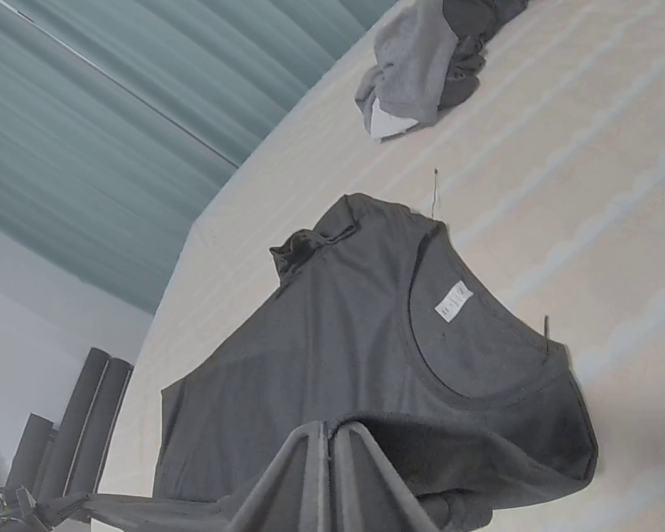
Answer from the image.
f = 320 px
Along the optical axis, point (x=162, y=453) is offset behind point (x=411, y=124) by 67 mm.
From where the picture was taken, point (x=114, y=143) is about 1470 mm away.
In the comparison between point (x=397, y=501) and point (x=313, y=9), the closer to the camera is point (x=397, y=501).
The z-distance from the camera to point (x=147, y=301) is 2338 mm.
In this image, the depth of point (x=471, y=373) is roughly 214 mm.
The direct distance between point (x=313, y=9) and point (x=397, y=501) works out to 1636 mm.
